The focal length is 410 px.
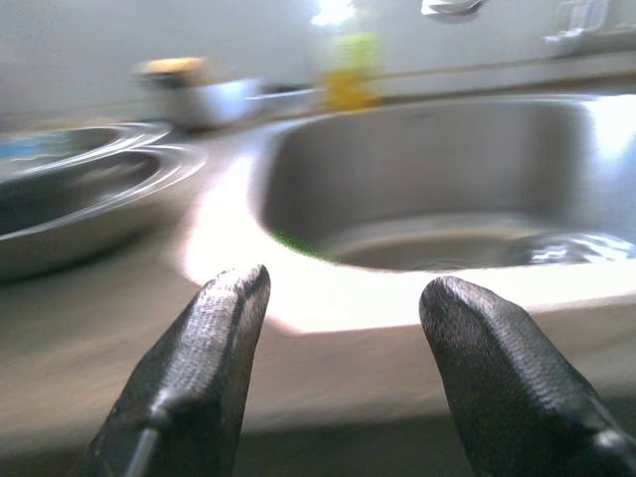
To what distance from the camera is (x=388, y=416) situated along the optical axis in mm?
117

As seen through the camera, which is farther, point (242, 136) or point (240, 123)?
point (240, 123)

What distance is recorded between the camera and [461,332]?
8.2 centimetres

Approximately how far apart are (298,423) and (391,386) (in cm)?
3.0

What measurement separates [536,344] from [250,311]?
2.04 inches

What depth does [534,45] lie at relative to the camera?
58.6 centimetres

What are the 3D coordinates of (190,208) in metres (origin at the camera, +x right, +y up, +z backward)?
(-0.081, 0.019, -0.252)

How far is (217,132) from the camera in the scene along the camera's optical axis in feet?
1.634

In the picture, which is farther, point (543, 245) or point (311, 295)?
point (543, 245)

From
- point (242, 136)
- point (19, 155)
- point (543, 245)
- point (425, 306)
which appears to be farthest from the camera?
point (543, 245)

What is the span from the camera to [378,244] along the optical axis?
0.608 metres

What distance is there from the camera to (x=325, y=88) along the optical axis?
0.601m

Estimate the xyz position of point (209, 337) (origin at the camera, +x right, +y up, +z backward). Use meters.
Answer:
(-0.018, -0.016, -0.066)

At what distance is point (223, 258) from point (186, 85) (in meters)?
0.396

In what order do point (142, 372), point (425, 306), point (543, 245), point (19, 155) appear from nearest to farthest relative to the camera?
point (142, 372) < point (425, 306) < point (19, 155) < point (543, 245)

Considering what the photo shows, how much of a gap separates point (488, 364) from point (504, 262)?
0.468 m

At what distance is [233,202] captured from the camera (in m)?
0.258

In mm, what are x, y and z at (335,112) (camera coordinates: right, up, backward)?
(22, 175, -562)

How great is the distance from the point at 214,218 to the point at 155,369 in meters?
0.180

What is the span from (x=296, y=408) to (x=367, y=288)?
0.050 meters

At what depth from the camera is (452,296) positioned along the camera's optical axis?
0.088 metres

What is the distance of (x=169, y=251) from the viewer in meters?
0.199
